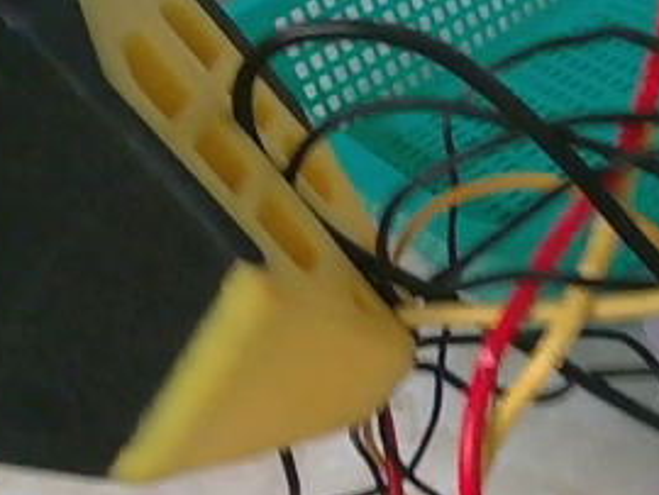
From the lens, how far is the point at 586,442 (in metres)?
0.399

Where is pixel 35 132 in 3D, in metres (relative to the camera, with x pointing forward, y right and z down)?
(0.100, -0.029, -0.011)

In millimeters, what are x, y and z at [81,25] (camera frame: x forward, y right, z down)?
(104, -25, -23)

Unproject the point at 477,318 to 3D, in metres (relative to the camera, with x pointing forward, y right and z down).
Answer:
(0.124, 0.019, 0.009)

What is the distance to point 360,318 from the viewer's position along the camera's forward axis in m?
0.120

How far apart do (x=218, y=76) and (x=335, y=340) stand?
0.121ft

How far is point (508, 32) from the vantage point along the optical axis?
0.613 m

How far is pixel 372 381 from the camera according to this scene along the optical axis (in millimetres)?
128

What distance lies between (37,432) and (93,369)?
12 millimetres

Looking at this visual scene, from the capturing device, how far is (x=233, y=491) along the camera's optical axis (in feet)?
1.414

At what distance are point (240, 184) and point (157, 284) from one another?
17mm

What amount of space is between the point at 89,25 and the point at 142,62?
0.010 metres

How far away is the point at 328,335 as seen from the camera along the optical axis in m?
0.116

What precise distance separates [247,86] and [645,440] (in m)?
0.323

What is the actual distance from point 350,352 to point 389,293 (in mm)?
13

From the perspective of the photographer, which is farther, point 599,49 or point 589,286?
point 599,49

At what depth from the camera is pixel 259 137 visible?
0.124 m

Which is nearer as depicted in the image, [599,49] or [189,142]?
[189,142]

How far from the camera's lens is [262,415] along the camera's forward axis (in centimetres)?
11.9

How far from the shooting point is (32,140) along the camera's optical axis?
100 millimetres
